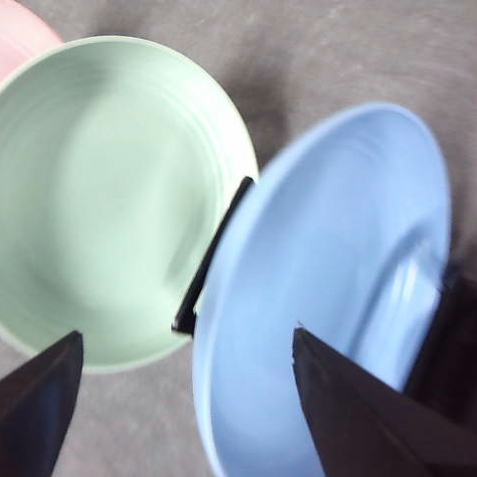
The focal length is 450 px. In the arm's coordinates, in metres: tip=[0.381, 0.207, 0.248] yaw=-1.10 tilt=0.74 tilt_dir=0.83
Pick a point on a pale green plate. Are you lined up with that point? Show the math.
Pale green plate: pixel (103, 161)
Where the gripper would land if it went straight down: (248, 361)
Gap right in the picture ≈ -0.088 m
Gap up in the picture ≈ 0.120 m
Picture right, in the arm's axes = (cos(yaw), sin(yaw)) = (cos(-1.10), sin(-1.10)) = (0.454, -0.891)
Picture up, in the arm's axes = (-sin(yaw), cos(yaw)) = (0.891, 0.454)
Move = gap right × picture right + gap up × picture up = -0.088 × (0.454, -0.891) + 0.120 × (0.891, 0.454) = (0.067, 0.133) m
New position = tip + move = (0.381, 0.207) + (0.067, 0.133) = (0.448, 0.340) m
Length of the move = √(0.067² + 0.133²) = 0.149 m
Lined up (within 0.02 m)? 0.149 ≥ 0.02, so no
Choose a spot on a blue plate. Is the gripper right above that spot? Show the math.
Blue plate: pixel (333, 247)
Where the gripper would land if it went straight down: (248, 361)
Gap right in the picture ≈ 0.044 m
Gap up in the picture ≈ 0.062 m
Picture right, in the arm's axes = (cos(yaw), sin(yaw)) = (cos(-1.10), sin(-1.10)) = (0.454, -0.891)
Picture up, in the arm's axes = (-sin(yaw), cos(yaw)) = (0.891, 0.454)
Move = gap right × picture right + gap up × picture up = 0.044 × (0.454, -0.891) + 0.062 × (0.891, 0.454) = (0.075, -0.011) m
New position = tip + move = (0.381, 0.207) + (0.075, -0.011) = (0.456, 0.196) m
Length of the move = √(0.075² + (-0.011)²) = 0.076 m
Lined up (within 0.02 m)? 0.076 ≥ 0.02, so no
